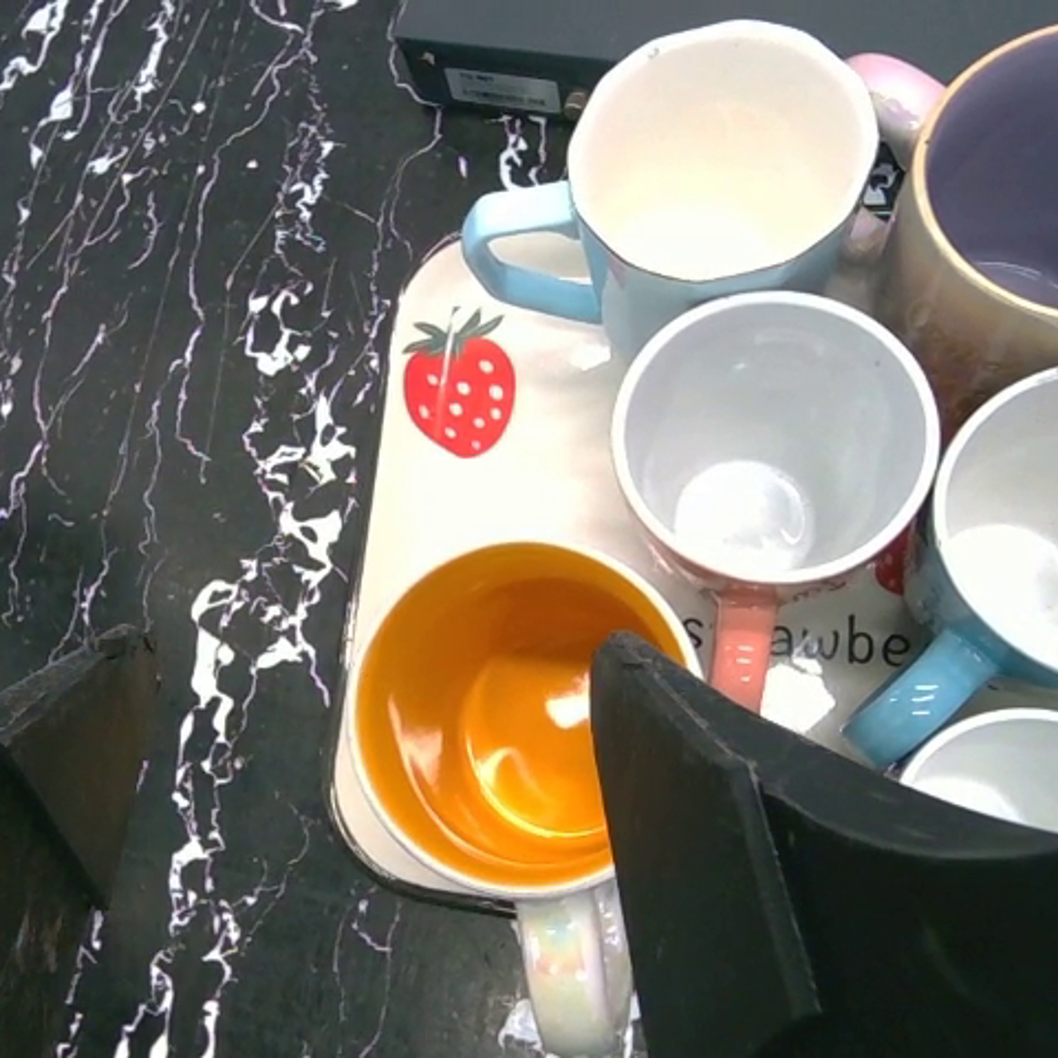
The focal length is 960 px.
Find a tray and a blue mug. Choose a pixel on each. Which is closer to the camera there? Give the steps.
Tray: pixel (527, 490), depth ≈ 36.9 cm
Blue mug: pixel (721, 144), depth ≈ 26.3 cm
Comparison: 26.3 < 36.9
Closer: blue mug
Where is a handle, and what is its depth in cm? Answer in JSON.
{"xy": [521, 210], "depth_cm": 28.6}
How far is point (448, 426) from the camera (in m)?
0.383
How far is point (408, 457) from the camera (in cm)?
38.0
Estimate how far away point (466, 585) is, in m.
0.248
